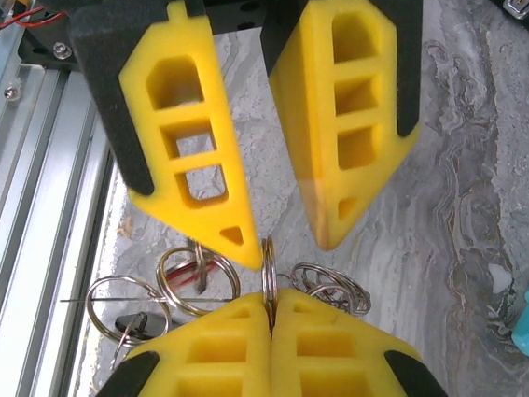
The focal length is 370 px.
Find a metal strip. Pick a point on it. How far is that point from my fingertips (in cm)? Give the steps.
Where the fingertips would meet: pixel (271, 311), depth ≈ 9.3 cm
Metal strip: pixel (14, 354), depth ≈ 21.9 cm
Ahead = object depth − fingertip depth = 21.9 − 9.3 = 12.6 cm
Right of the fingertips ≈ -15.5 cm
Down from the fingertips ≈ 7.5 cm
Straight-line distance = √(ahead² + right² + down²) = √(12.6² + (-15.5)² + 7.5²) = 21.3 cm
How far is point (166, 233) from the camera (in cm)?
25.6
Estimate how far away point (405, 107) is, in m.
0.086
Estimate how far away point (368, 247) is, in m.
0.269
